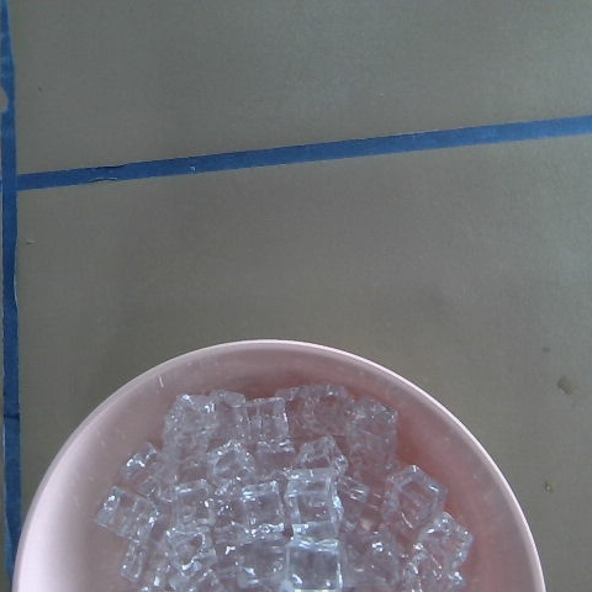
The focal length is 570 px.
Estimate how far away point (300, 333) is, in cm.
32.4
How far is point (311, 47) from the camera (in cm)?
33.9
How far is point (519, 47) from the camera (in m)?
0.327
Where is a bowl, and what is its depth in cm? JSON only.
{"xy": [65, 554], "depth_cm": 25.6}
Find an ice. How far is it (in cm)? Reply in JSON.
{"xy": [312, 560], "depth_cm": 26.1}
